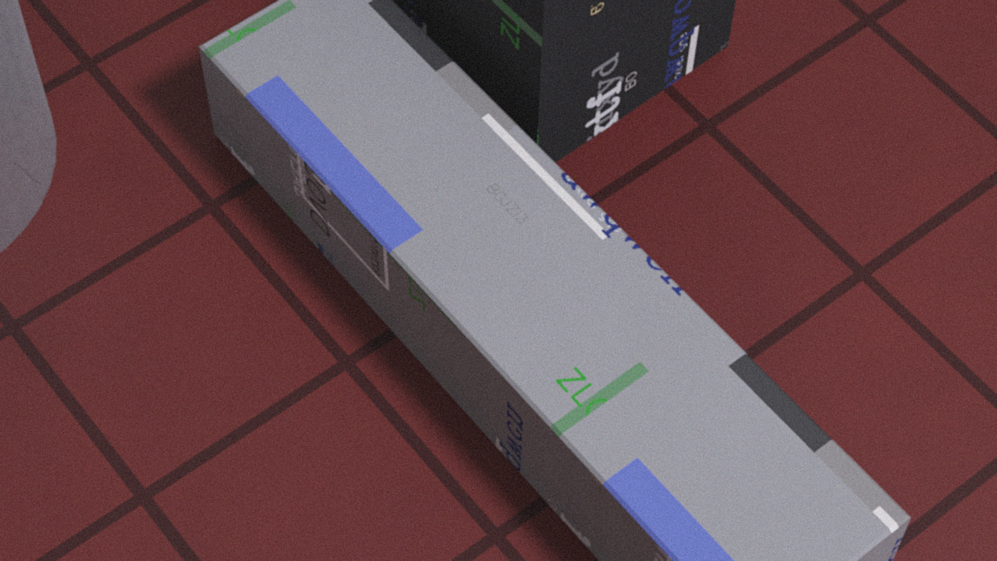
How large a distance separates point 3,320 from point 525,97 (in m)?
0.134

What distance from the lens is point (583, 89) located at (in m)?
0.479

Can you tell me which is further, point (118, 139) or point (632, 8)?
point (118, 139)

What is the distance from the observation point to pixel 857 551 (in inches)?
15.82

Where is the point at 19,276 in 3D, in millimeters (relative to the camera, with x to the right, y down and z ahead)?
(-114, -1, 477)

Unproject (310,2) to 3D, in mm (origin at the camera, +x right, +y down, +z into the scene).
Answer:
(-45, -66, 477)

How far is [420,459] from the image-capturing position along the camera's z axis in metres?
0.452

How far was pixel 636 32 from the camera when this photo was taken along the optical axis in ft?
1.566

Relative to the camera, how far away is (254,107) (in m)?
0.462

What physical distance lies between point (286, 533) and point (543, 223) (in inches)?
3.50

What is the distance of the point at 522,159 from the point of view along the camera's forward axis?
0.453m

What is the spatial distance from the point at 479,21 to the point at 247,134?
0.062m

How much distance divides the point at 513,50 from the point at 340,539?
11.9cm

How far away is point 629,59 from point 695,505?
0.126 m

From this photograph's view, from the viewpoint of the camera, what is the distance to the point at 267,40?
47.1 cm

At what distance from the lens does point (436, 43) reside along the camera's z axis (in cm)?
49.7

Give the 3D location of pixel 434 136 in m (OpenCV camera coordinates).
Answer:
(-0.015, -0.033, 0.456)

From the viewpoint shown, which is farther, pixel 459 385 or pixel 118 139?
pixel 118 139

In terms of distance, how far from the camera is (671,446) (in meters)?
0.414

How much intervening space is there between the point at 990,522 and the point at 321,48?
0.187 meters
